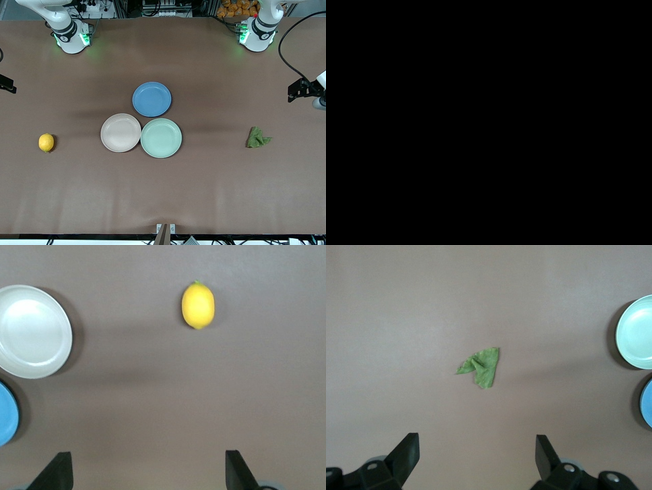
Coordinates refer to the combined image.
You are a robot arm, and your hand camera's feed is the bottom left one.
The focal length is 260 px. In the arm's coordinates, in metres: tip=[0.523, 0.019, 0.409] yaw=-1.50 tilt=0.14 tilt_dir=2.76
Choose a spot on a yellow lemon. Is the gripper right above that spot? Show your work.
Yellow lemon: at (197, 306)
Where the gripper would land: (171, 341)
Offset right in the picture: about 0.052 m
Offset up in the picture: about 0.077 m
Picture right, in the arm's axes = (cos(yaw), sin(yaw)) = (cos(-1.50), sin(-1.50)) = (0.071, -0.997)
Picture up, in the arm's axes = (-sin(yaw), cos(yaw)) = (0.997, 0.071)
Move = offset right * picture right + offset up * picture up = 0.052 * (0.071, -0.997) + 0.077 * (0.997, 0.071) = (0.080, -0.046) m
Target = tip + move = (0.523, 0.019) + (0.080, -0.046) = (0.603, -0.027) m
Distance to move = sqrt(0.080^2 + (-0.046)^2) = 0.092 m
Lined up (within 0.02 m)? 0.092 >= 0.02, so no
